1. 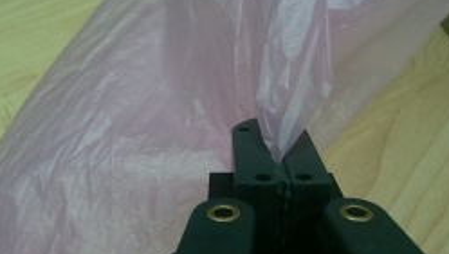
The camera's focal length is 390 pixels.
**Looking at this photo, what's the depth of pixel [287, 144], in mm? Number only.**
98

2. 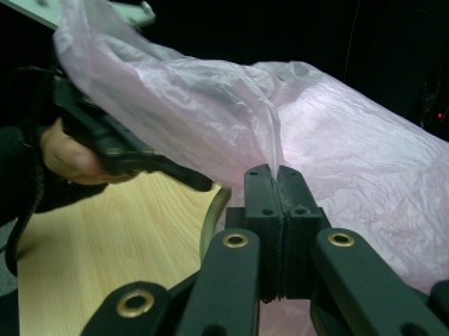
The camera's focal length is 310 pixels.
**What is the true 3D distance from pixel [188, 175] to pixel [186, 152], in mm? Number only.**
62

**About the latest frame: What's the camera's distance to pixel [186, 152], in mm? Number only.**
145

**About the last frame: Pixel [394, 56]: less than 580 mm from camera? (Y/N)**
N

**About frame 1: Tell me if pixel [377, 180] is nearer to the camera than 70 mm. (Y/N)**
N

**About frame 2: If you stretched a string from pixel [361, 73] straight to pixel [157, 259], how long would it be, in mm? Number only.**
1460

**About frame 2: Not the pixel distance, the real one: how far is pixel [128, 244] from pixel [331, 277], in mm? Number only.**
417

